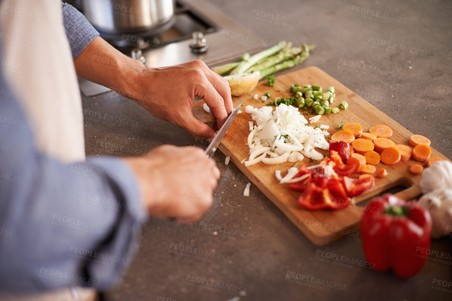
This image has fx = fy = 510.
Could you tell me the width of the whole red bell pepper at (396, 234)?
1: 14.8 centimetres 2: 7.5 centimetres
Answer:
2
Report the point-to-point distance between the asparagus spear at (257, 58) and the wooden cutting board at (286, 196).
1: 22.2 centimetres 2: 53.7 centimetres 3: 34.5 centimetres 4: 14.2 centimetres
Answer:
3
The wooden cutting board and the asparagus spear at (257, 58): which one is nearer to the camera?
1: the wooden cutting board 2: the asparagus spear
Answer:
1
